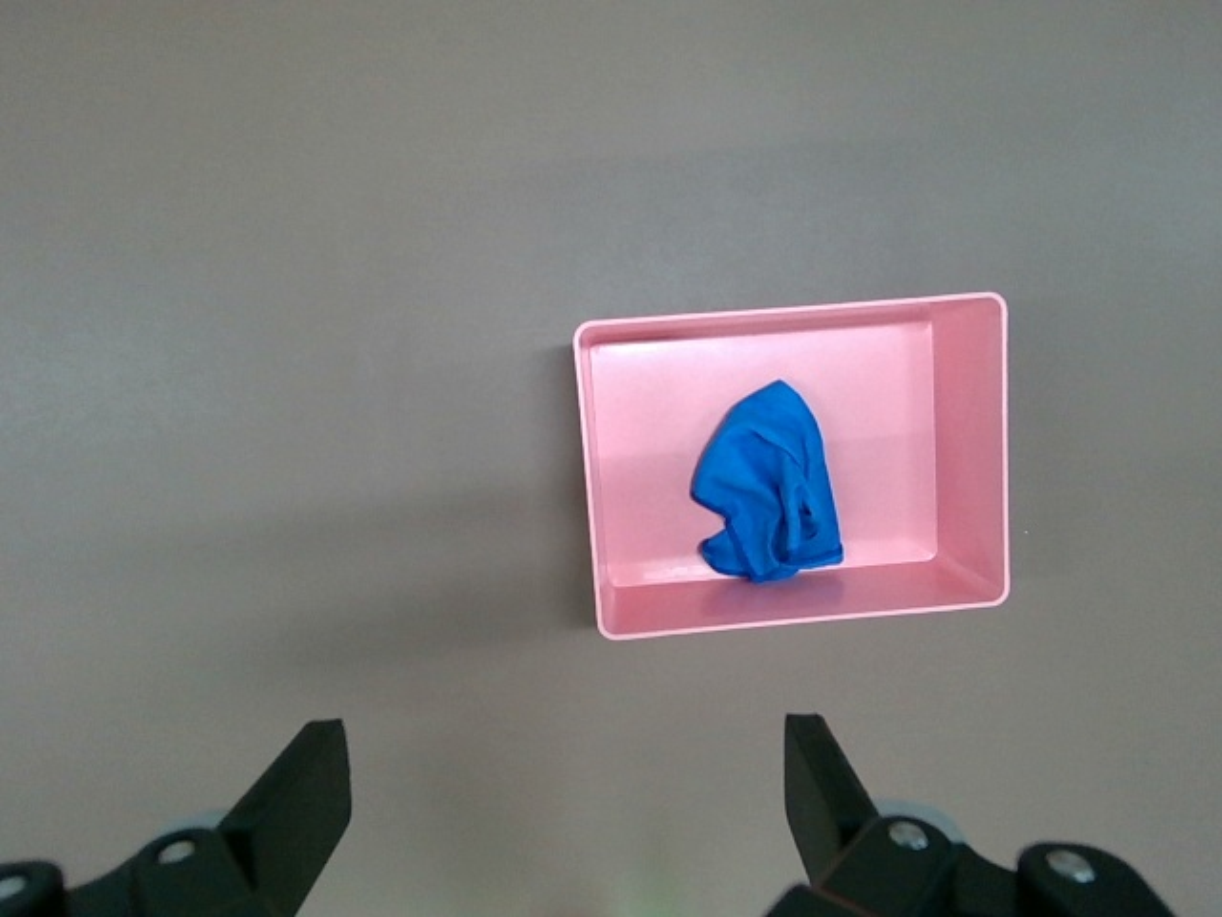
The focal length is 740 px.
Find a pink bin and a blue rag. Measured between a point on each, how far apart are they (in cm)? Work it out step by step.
Pink bin: at (902, 377), depth ≈ 64.5 cm
Blue rag: at (760, 472), depth ≈ 62.2 cm
Offset in the image plane ≈ 15.3 cm
Depth offset = 64.5 − 62.2 = 2.3 cm
Distance = √(offset in the image plane² + depth offset²) = √(15.3² + 2.3²) = 15.5 cm
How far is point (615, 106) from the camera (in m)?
0.61
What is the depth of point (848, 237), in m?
0.63
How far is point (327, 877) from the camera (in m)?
0.69
